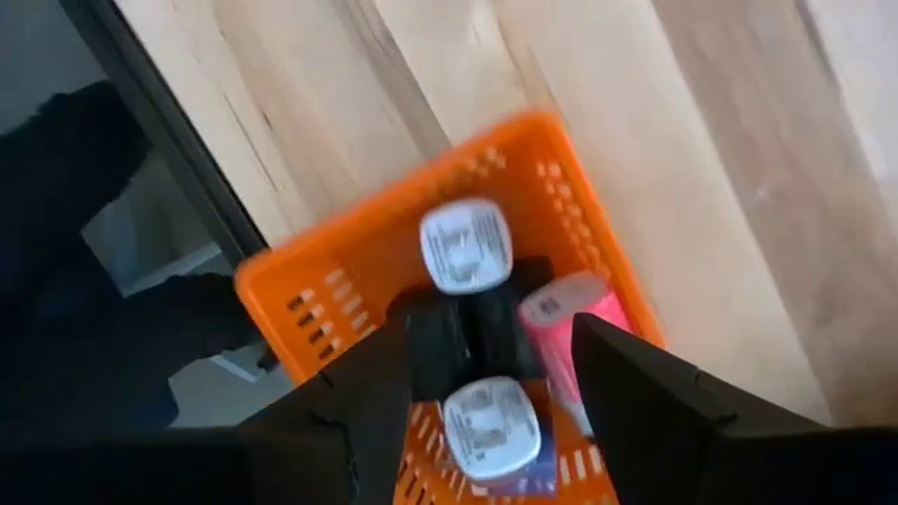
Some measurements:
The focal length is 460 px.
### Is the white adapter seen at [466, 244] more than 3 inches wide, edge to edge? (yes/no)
No

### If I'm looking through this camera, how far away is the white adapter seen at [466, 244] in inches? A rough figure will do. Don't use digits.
Six inches

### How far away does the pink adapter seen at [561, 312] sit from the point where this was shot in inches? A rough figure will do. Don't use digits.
Six inches

